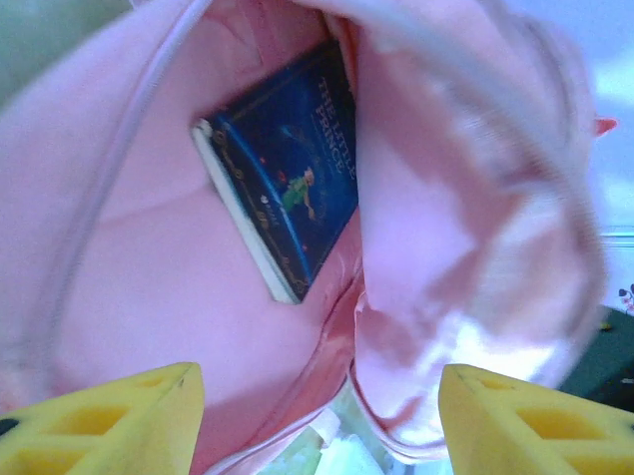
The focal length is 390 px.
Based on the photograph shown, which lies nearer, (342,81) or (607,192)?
(342,81)

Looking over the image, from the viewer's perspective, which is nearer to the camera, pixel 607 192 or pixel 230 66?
pixel 230 66

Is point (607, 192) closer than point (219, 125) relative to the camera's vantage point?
No

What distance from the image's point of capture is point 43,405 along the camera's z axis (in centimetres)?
6.9

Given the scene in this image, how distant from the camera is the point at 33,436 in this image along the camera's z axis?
0.198ft

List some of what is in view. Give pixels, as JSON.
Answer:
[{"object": "dark blue book", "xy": [292, 187]}]

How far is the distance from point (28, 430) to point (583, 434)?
9.1 centimetres

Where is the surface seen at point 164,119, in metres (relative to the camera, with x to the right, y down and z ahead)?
(-0.090, -0.069, 0.229)

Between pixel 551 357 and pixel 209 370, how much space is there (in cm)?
20.4

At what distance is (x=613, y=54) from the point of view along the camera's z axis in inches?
16.67

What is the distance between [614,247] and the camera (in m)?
0.699

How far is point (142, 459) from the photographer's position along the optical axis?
0.212 feet

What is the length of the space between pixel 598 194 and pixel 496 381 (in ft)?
2.283

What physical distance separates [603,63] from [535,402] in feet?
1.682

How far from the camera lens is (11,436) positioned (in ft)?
0.198

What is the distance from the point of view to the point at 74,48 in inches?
8.36

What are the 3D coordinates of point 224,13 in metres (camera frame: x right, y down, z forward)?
(-0.060, -0.145, 0.251)

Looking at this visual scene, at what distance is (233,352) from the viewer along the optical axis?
11.07 inches
